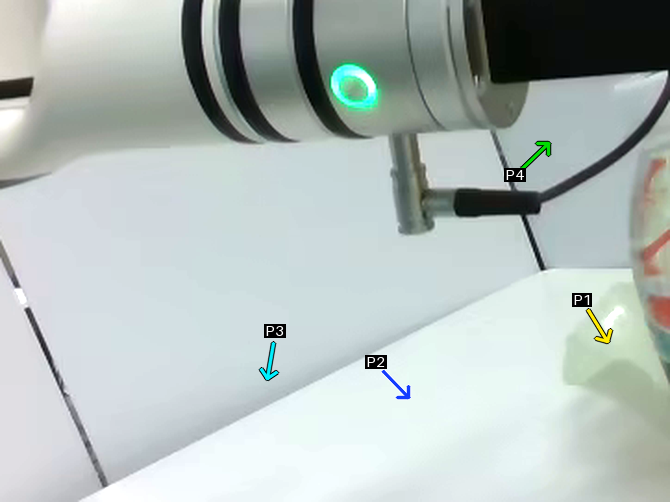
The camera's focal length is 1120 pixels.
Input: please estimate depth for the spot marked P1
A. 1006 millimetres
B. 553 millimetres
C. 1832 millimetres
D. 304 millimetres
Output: B. 553 millimetres
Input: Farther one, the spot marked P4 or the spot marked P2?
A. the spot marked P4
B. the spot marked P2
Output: A. the spot marked P4
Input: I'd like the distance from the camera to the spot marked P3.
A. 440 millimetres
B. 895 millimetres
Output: B. 895 millimetres
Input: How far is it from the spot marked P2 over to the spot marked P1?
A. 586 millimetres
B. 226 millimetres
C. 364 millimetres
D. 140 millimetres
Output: B. 226 millimetres
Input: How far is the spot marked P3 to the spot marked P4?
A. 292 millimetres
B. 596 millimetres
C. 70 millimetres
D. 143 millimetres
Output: A. 292 millimetres
